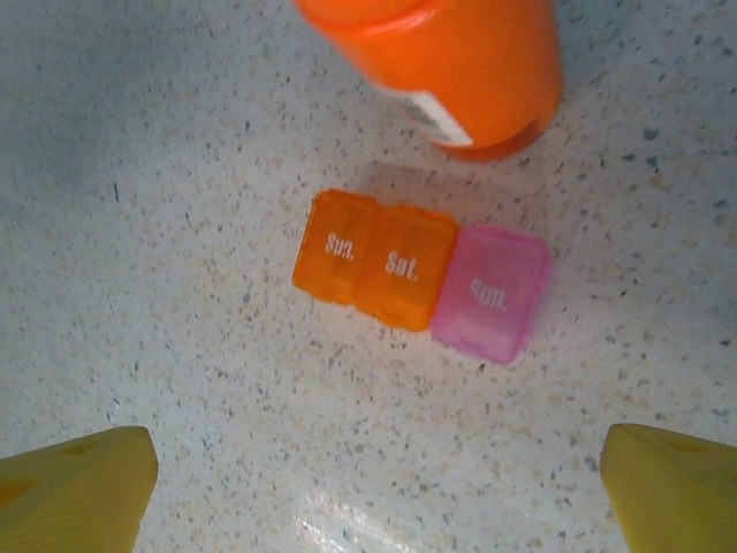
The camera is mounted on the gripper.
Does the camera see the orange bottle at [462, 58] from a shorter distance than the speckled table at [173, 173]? yes
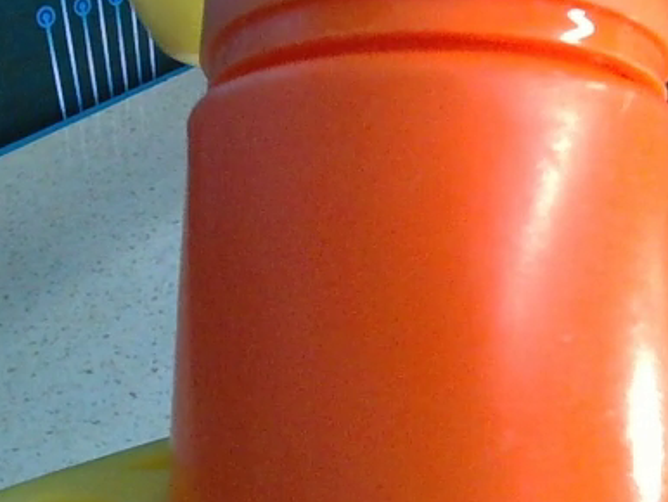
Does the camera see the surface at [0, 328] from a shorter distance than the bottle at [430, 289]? no
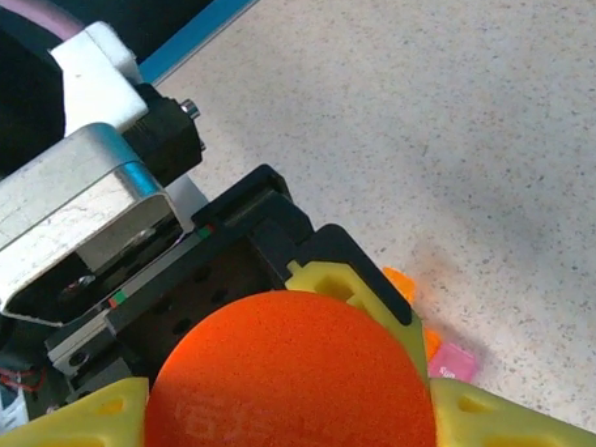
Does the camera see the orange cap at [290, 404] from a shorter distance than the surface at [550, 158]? yes
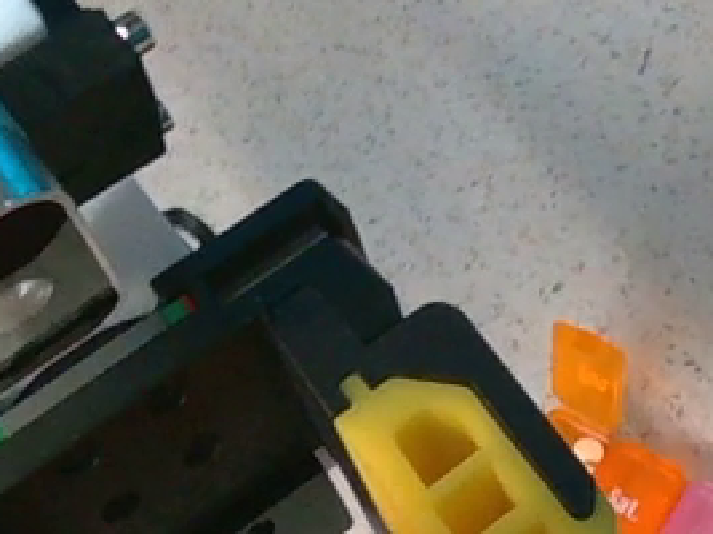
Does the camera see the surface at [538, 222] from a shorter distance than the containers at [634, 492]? no
